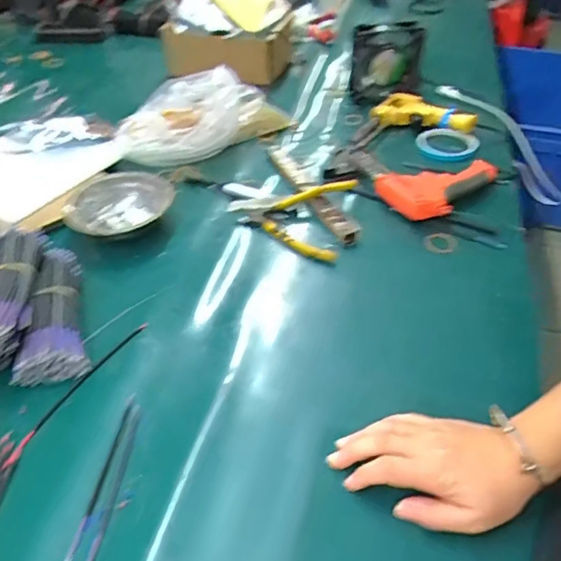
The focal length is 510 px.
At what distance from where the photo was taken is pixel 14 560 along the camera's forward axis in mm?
370

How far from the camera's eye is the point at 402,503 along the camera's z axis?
38.5 centimetres

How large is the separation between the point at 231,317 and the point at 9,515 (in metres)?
0.258

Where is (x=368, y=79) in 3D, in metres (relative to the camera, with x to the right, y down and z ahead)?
(0.146, -0.333, 0.840)

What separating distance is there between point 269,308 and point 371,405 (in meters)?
0.147

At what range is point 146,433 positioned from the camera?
44.0 cm

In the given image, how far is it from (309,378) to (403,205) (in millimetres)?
272

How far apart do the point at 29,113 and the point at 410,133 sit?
2.621ft

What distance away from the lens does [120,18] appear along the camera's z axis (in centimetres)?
111.1

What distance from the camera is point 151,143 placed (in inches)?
27.80

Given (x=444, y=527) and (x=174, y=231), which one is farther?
(x=174, y=231)

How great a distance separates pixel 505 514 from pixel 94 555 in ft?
0.991

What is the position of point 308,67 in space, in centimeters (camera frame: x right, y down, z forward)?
(5.7, -43.0, 102.3)

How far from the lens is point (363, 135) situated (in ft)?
2.594

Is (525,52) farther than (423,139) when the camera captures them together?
Yes

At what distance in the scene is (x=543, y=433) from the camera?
1.222 ft

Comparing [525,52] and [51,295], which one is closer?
[51,295]

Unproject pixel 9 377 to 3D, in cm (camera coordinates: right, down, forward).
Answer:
(-25.7, 9.2, 48.2)

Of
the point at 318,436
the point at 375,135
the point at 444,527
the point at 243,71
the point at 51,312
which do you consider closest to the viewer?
the point at 444,527

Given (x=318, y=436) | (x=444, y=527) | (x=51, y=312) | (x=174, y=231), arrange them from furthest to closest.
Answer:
(x=174, y=231), (x=51, y=312), (x=318, y=436), (x=444, y=527)

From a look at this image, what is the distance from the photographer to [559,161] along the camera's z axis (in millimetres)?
1611

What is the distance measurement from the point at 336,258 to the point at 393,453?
0.263 metres

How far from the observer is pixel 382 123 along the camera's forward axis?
2.606 feet
